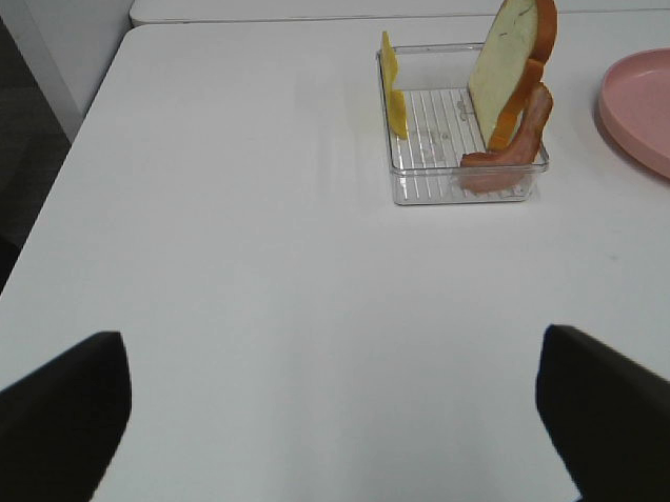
How far does the camera sit from the cheese at <393, 99>? Give it in inches. Round it. 20 in
How far does the camera sit from the spot at <426, 274>? Give it in inches. Round it. 17 in
How far does the camera sit from the spot at <239, 345>? Give it in inches. Round it. 15 in
